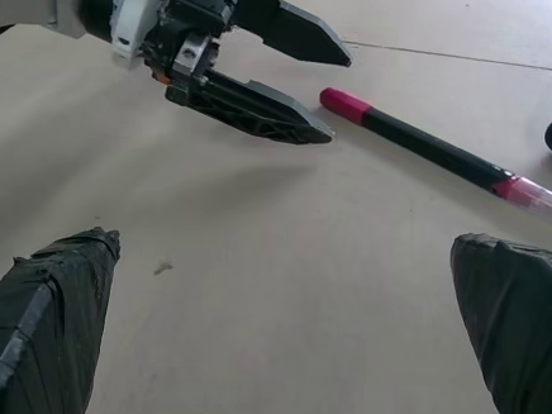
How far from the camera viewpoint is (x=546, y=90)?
0.28 metres

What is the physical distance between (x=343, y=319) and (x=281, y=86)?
162 mm

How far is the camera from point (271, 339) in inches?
7.56

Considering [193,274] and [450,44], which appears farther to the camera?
[450,44]

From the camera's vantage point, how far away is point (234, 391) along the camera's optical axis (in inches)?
7.04

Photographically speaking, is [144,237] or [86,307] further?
[144,237]

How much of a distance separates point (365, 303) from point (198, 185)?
0.344ft

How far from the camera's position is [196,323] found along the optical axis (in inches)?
7.83

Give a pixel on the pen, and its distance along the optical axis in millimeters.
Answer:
(427,152), 254 millimeters

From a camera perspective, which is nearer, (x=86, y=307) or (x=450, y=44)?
(x=86, y=307)

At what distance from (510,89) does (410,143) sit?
0.07 meters

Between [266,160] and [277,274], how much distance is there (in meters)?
0.07

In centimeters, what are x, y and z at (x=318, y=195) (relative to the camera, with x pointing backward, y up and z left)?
(-24.4, 0.5, -2.0)

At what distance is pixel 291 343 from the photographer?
0.19 m

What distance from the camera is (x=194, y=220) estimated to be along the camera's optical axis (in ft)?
0.78

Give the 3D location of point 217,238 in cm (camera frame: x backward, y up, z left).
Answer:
(-22.9, -1.5, 2.7)

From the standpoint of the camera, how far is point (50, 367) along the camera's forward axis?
0.07 meters

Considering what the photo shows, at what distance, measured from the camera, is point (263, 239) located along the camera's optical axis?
227mm
